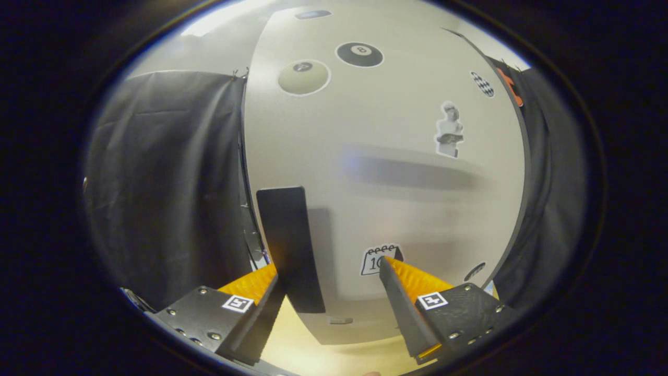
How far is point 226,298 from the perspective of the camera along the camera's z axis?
0.063 metres

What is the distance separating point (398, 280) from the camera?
0.103 m

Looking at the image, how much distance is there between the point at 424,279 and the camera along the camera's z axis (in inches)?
3.84

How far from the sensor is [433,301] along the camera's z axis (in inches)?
2.52

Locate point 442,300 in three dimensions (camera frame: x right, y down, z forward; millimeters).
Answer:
(57, 66, 62)

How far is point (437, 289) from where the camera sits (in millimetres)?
82

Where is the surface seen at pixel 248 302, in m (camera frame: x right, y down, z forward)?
(-0.049, 0.068, 0.066)

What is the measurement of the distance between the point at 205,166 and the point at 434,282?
761mm

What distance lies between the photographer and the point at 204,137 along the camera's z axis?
0.481 meters

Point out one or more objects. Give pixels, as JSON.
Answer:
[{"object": "dark handle", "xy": [289, 245]}, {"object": "shut cabinet door", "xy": [386, 172]}]

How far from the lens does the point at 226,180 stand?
655 mm

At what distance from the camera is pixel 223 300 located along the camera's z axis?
2.41 inches
